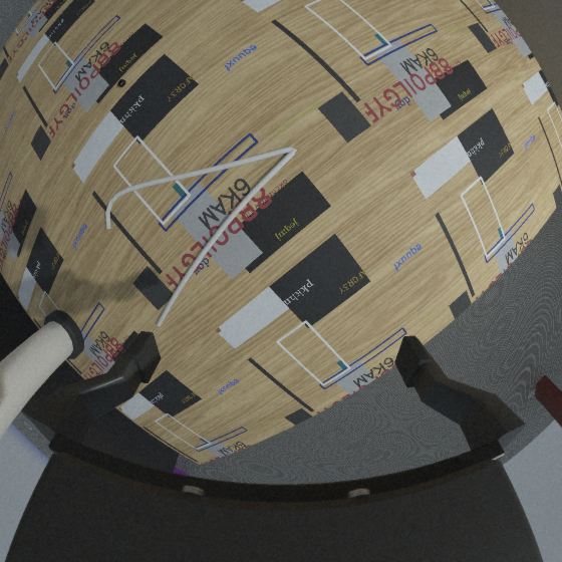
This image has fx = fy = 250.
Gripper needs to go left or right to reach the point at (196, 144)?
I'd say left.

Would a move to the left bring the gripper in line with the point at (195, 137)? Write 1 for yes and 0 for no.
1

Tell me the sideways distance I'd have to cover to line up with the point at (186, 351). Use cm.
13.2 cm left, more or less.

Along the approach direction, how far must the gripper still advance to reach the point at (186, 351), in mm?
Around 182 mm forward.

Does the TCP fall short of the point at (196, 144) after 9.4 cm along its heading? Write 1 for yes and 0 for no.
1

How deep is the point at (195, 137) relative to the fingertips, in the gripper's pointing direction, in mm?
About 204 mm.

